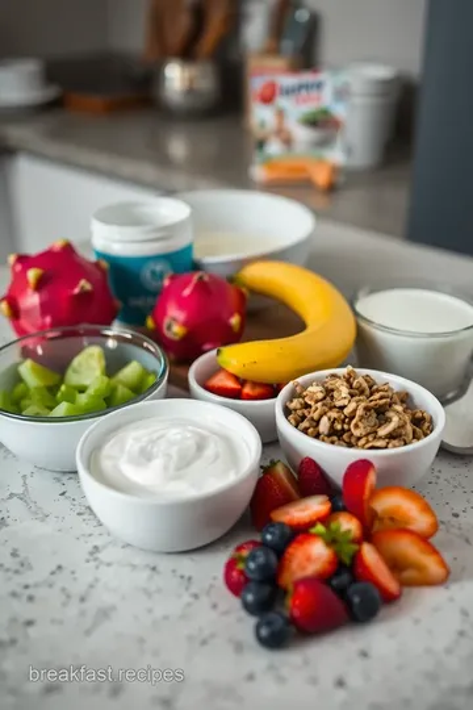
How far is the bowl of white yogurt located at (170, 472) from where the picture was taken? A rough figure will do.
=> 77 cm
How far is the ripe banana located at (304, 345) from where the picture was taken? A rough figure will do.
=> 89 cm
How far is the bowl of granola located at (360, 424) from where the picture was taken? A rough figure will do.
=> 80 cm
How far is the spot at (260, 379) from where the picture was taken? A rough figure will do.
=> 87 cm
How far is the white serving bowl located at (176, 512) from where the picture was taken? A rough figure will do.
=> 75 cm
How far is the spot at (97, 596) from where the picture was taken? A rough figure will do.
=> 74 cm
